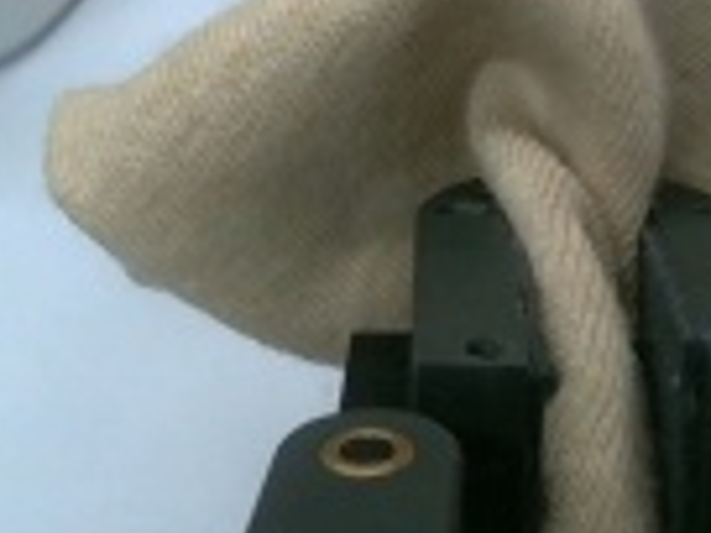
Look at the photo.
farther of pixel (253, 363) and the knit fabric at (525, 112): pixel (253, 363)
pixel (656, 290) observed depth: 0.086 m
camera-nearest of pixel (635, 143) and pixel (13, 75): pixel (635, 143)
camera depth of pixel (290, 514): 0.067 m
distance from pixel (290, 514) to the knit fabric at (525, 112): 0.041 m
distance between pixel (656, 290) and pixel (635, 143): 0.012 m
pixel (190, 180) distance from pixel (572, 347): 0.034 m
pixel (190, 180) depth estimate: 0.095 m
